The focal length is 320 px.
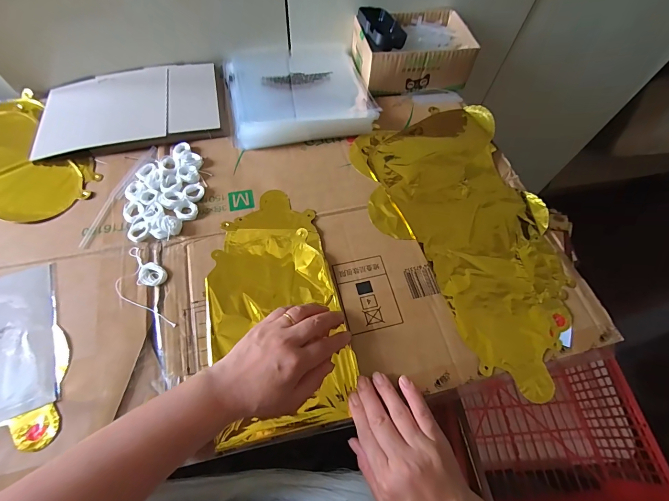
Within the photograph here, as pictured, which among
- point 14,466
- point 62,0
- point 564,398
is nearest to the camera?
point 14,466

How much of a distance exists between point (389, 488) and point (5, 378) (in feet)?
1.285

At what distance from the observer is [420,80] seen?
1.822ft

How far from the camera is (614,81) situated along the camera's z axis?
963 mm

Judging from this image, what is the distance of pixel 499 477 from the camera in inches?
25.17

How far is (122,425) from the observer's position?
24.5 centimetres

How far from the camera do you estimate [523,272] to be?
40.6 cm

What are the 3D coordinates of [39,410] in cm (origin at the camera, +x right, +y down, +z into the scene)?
(-29.4, 16.0, 30.5)

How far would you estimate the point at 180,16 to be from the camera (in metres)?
0.728

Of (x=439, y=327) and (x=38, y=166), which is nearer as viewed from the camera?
(x=439, y=327)

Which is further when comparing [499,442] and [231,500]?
[499,442]

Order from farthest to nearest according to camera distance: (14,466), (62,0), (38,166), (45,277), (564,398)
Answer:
1. (564,398)
2. (62,0)
3. (38,166)
4. (45,277)
5. (14,466)

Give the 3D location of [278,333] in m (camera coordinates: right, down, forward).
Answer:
(-0.056, 0.082, 0.309)

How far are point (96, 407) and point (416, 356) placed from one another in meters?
0.341

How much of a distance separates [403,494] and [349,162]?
406 millimetres

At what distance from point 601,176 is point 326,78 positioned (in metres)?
1.323

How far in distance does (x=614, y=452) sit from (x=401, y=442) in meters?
0.652

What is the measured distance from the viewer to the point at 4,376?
0.314m

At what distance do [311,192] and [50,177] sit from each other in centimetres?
36.4

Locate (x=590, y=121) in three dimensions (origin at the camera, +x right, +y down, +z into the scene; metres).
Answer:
(0.829, -0.418, 1.049)

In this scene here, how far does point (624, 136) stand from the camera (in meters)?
1.164

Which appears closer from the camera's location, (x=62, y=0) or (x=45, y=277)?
(x=45, y=277)

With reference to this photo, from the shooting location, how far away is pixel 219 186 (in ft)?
1.471
